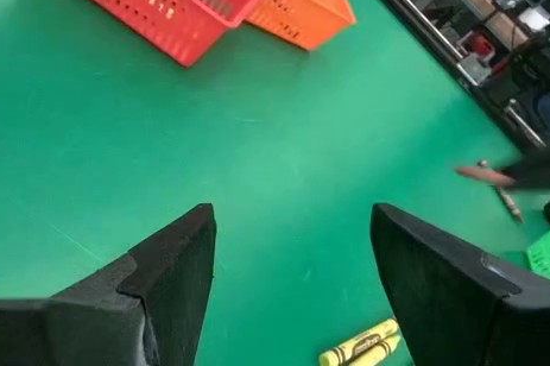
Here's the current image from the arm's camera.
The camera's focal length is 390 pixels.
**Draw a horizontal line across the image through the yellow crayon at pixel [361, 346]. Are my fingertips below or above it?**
In the image, the fingertips are above the yellow crayon at pixel [361, 346].

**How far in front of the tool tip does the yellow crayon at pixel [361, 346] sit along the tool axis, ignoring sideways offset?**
About 69 millimetres along the axis.

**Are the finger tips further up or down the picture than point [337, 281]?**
In the picture, the finger tips appear further up.

